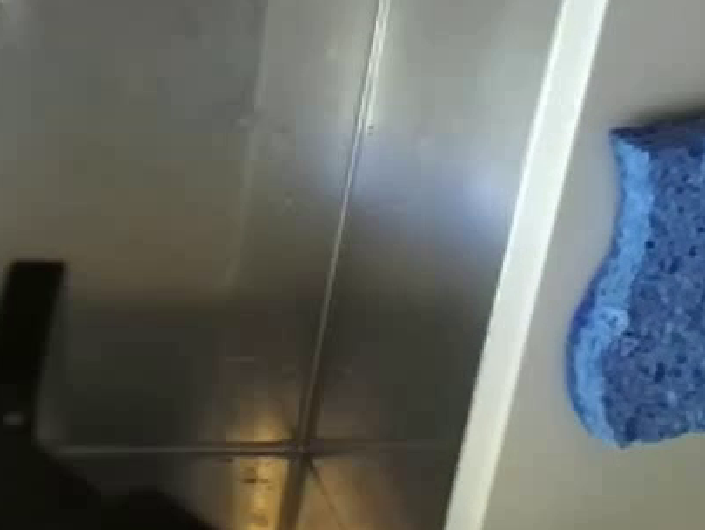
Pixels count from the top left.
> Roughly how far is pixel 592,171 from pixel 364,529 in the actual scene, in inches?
10.0 in.
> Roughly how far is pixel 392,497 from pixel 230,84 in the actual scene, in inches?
7.6 in.
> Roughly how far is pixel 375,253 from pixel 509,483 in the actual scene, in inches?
6.2 in.
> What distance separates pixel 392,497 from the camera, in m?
0.570 m.
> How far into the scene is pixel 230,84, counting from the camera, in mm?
544 mm.
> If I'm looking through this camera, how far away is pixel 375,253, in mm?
577 mm.
